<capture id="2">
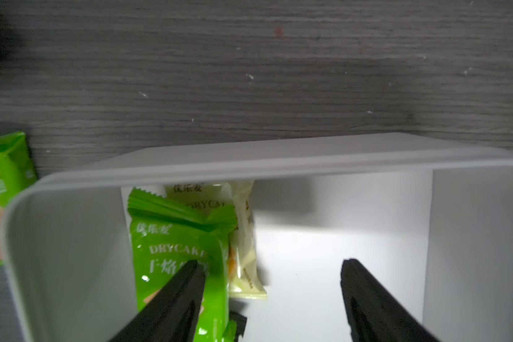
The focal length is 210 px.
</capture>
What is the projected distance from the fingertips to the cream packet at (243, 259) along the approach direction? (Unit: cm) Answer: 1.5
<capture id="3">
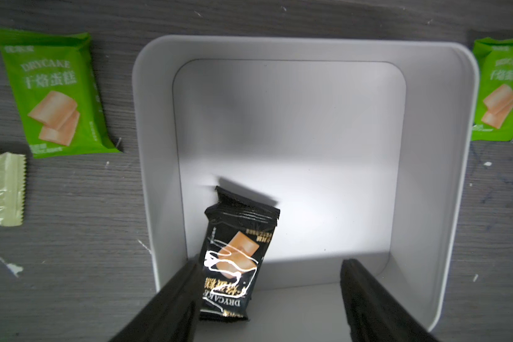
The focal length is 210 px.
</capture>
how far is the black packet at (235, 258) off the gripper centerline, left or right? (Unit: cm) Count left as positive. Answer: 2.1
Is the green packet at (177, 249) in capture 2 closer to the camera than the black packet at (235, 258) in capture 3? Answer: yes
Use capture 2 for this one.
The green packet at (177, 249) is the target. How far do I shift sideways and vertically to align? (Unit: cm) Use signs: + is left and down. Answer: [4.0, -1.0]
